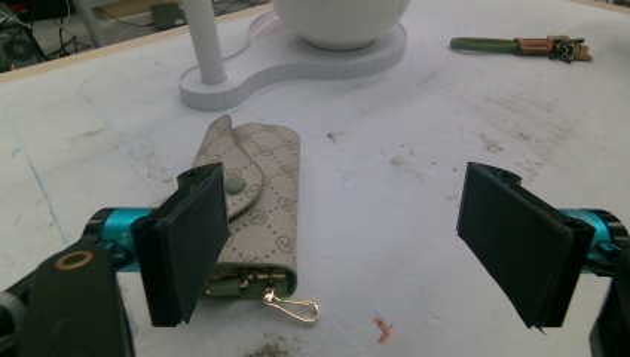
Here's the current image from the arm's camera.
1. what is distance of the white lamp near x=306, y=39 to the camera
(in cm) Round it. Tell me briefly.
The camera sees the white lamp near x=306, y=39 at a depth of 30 cm.
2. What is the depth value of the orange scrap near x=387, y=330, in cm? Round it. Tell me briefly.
The range from the camera to the orange scrap near x=387, y=330 is 14 cm.
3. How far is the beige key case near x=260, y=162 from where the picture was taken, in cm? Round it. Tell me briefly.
The beige key case near x=260, y=162 lies at roughly 18 cm from the camera.
